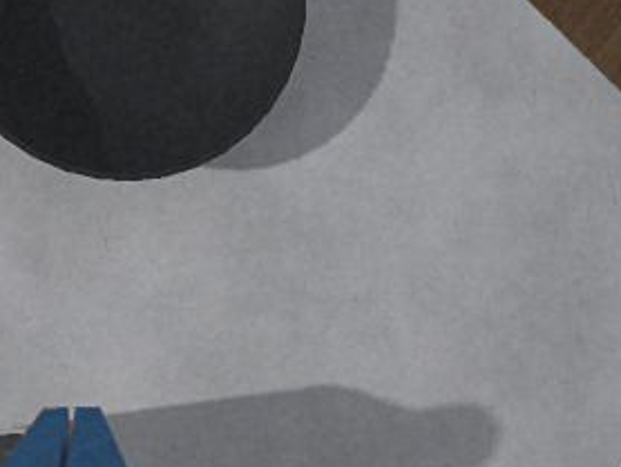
The depth of the surface at (x=374, y=398) is 47.8 centimeters.
The depth of the surface at (x=503, y=418) is 50.2 centimeters.
The distance between the camera and the surface at (x=123, y=112) comes out to 43.1 centimeters.
